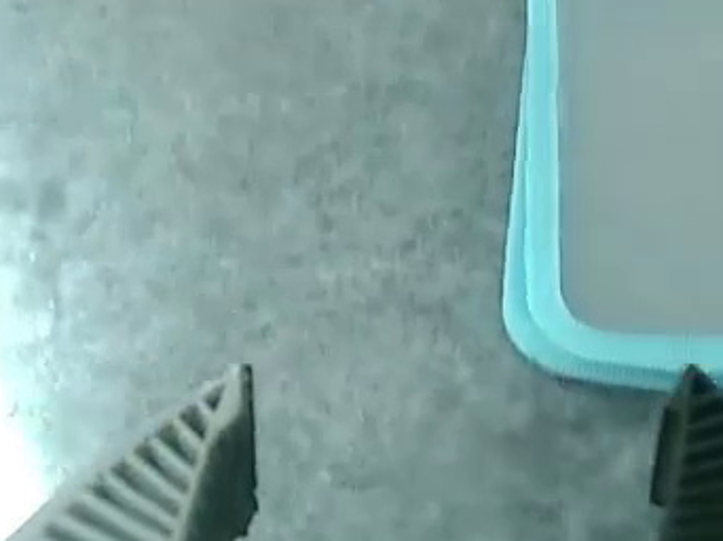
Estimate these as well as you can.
[INFO] estimated depth of pixel (415, 396) (inches): 10.5
[INFO] pixel (459, 244) depth (inches): 11.4
[INFO] range to pixel (165, 125) (inches): 12.6
[INFO] which farther pixel (447, 497) vs pixel (576, 104): pixel (576, 104)
[INFO] range pixel (576, 104) to pixel (415, 396) (inches): 4.5
